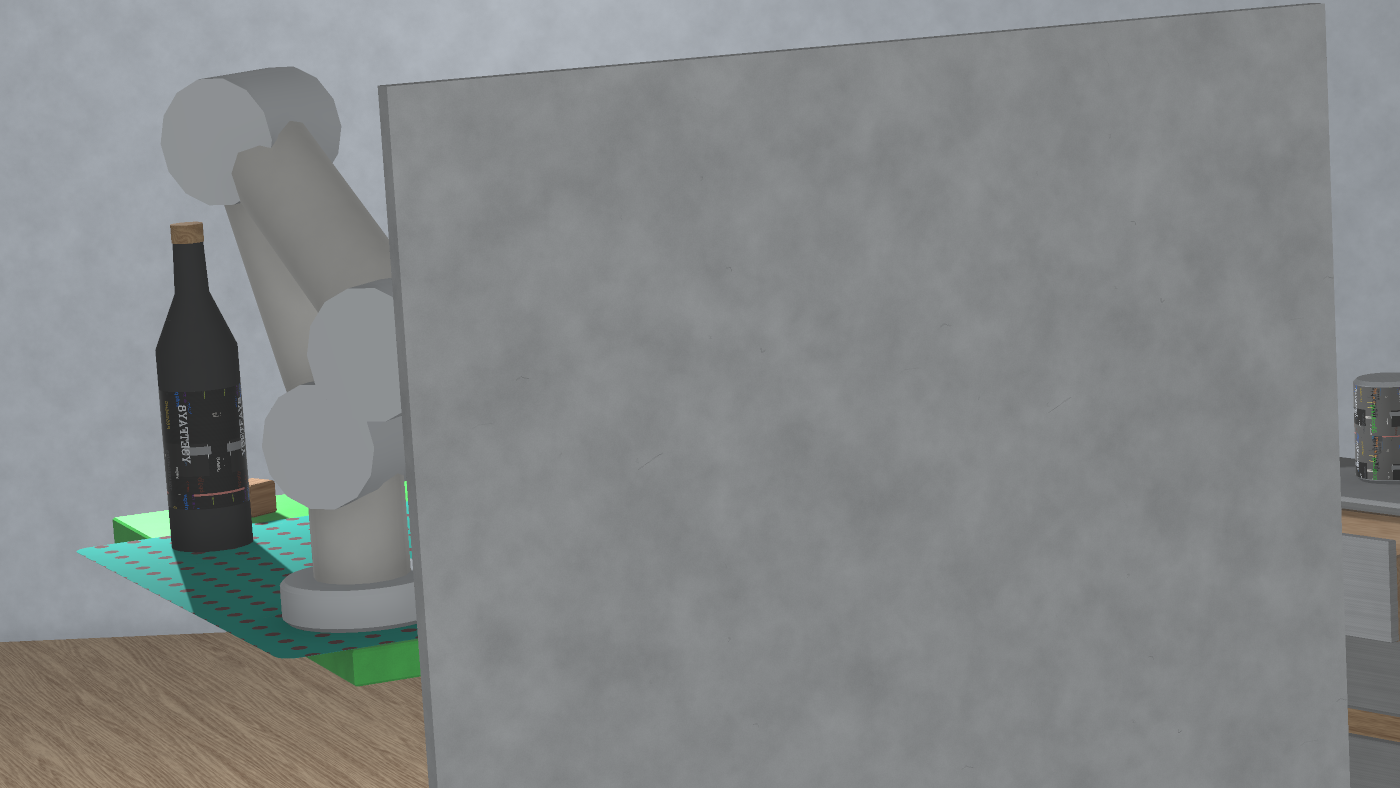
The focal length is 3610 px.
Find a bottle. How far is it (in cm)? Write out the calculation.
Pixel: (201, 410)
Endpoints: (185, 222), (213, 550)
Size in pixels = √((213 − 185)² + (550 − 222)²) = 329 px
Physical size ≈ 30.3 cm
Distance = focal length × physical size ÷ size in pixels = 3610 × 30.3 ÷ 329 = 332.5 cm
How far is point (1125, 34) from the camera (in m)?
2.87
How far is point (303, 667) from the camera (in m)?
5.81
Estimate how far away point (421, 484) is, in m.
2.67
